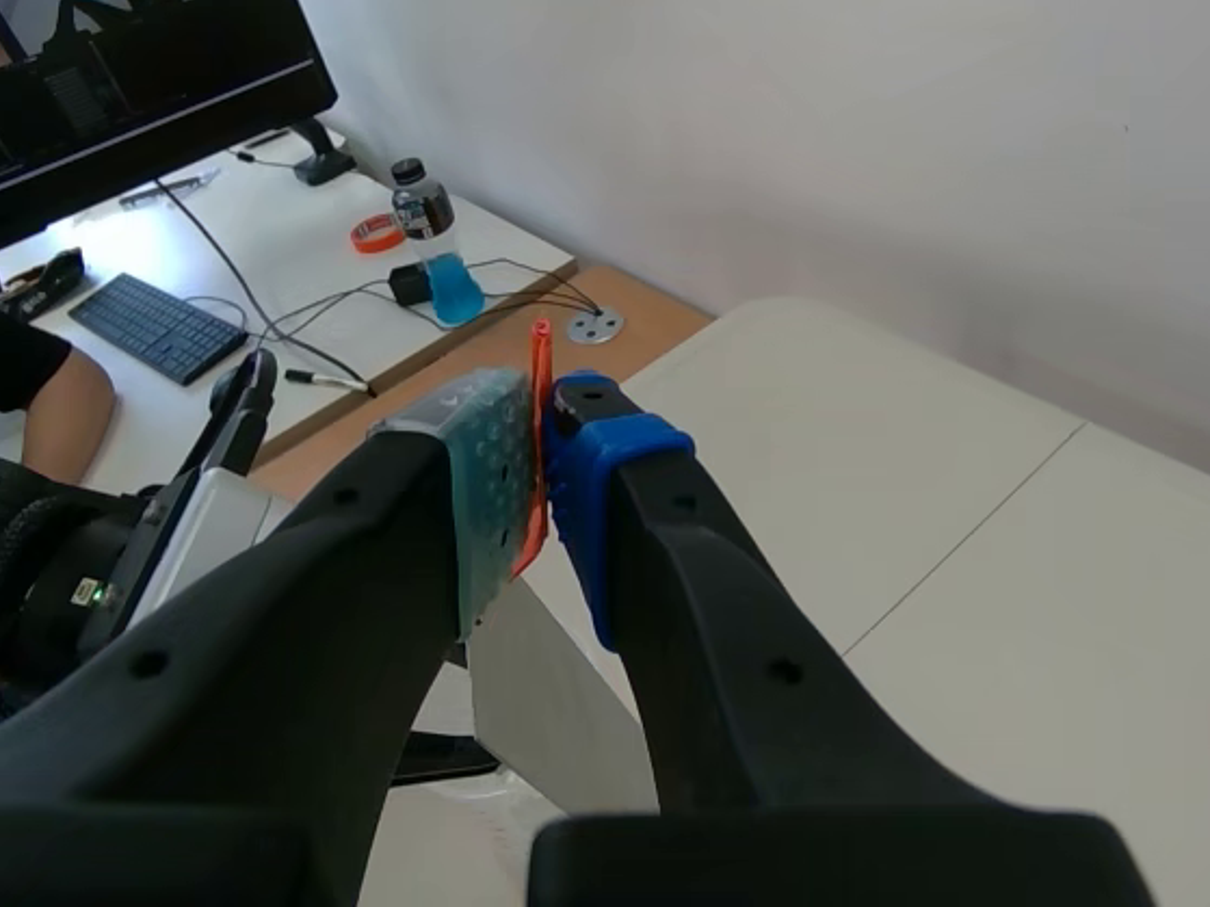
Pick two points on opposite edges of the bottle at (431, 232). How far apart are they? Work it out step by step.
Real size ≈ 22.6 cm
Opposite edges: (407, 161), (462, 321)
Size in the image = √((462 - 407)² + (321 - 161)²) = 169 px
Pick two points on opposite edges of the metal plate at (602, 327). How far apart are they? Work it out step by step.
Real size ≈ 7.6 cm
Opposite edges: (568, 337), (623, 319)
Size in the image = √((623 - 568)² + (337 - 319)²) = 58 px
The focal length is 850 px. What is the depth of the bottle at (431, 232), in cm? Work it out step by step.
Distance = focal length × real size / size in the image = 850 × 22.6 / 169 = 113.7 cm
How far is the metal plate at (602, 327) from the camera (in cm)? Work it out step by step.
Distance = focal length × real size / size in the image = 850 × 7.6 / 58 = 111.4 cm
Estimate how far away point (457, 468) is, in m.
0.105
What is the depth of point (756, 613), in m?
0.072
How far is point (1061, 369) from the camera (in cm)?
71.3
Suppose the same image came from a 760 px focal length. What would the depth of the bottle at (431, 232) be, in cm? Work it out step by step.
Distance = focal length × real size / size in the image = 760 × 22.6 / 169 = 101.6 cm
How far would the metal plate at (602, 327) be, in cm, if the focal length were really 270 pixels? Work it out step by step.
Distance = focal length × real size / size in the image = 270 × 7.6 / 58 = 35.4 cm
